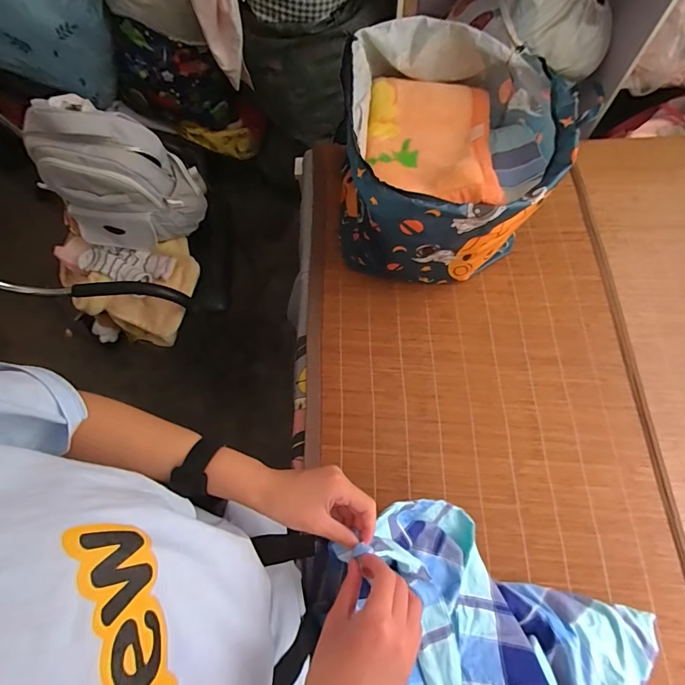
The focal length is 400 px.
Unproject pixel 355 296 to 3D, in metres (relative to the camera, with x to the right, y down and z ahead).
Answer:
(0.033, -0.116, 1.011)

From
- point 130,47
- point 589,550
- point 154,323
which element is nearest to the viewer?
point 589,550

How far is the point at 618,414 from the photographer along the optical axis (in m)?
0.86

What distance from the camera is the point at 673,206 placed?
1038 millimetres

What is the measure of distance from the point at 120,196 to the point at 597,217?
1184mm

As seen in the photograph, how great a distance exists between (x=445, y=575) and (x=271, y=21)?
4.818 ft

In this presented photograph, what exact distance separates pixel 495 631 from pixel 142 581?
0.61 meters

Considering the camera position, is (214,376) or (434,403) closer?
(434,403)

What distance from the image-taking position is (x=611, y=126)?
1.36 metres

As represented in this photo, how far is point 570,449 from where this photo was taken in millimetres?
848

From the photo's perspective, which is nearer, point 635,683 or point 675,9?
point 635,683

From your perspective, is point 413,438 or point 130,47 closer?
point 413,438

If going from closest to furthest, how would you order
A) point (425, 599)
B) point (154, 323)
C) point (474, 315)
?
1. point (425, 599)
2. point (474, 315)
3. point (154, 323)

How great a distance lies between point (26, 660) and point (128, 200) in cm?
101.5

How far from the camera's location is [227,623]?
32.1 cm

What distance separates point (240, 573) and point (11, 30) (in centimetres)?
170.5

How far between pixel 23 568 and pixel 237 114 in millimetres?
1640

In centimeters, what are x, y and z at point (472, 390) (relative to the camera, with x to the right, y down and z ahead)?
(29.2, 10.7, 90.6)

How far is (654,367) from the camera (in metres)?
0.89

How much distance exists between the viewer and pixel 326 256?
105.1 cm

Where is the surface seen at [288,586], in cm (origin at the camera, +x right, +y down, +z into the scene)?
(-6.4, 28.7, 47.5)

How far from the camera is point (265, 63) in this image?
1.33m

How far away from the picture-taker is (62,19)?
1224 mm
